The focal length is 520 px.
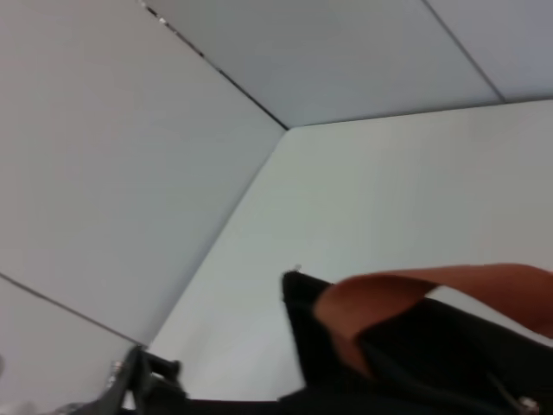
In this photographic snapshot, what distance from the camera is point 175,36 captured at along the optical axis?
30.22 inches

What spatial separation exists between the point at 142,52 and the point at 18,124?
193 mm

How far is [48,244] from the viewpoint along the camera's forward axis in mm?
723

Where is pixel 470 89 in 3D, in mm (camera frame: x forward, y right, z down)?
(523, 186, -118)

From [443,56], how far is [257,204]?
36.4cm

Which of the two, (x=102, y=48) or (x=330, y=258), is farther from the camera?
(x=102, y=48)

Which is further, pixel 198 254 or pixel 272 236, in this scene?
pixel 198 254

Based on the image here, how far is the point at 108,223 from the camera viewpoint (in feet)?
2.488

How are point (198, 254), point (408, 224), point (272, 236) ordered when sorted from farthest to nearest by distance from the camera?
point (198, 254) > point (272, 236) > point (408, 224)

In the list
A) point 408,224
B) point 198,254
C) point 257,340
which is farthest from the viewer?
point 198,254

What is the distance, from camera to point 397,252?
0.495 m

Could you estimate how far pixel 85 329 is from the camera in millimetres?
761

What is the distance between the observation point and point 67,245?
73.6 cm

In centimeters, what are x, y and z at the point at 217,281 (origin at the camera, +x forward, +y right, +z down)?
(73.2, -9.1, 10.2)

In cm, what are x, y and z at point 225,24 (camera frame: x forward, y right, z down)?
(66.2, -7.1, -23.2)

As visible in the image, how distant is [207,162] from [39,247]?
10.50 inches

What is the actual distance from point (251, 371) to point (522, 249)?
0.992 ft

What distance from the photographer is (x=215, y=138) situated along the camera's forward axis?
2.682ft

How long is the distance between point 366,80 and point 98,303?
490 mm

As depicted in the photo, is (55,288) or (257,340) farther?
(55,288)

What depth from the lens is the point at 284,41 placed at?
622mm

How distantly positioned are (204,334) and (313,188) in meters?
0.236

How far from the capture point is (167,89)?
2.535 feet
